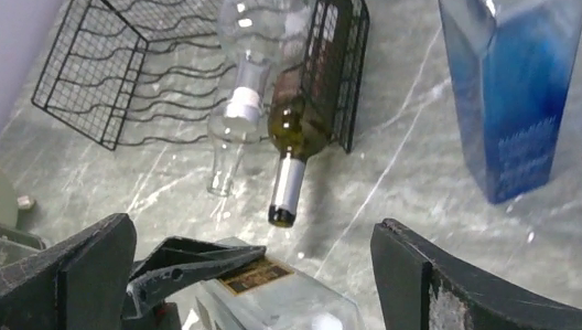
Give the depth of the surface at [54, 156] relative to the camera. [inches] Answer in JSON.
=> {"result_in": 29.5}
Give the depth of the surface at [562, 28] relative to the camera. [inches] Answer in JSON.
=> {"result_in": 10.1}
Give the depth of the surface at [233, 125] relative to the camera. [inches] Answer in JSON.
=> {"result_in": 16.9}
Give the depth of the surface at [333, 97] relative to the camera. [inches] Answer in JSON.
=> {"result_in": 20.8}
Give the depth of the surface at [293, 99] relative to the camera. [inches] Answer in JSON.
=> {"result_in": 20.5}
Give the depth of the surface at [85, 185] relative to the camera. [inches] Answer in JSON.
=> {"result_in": 27.4}
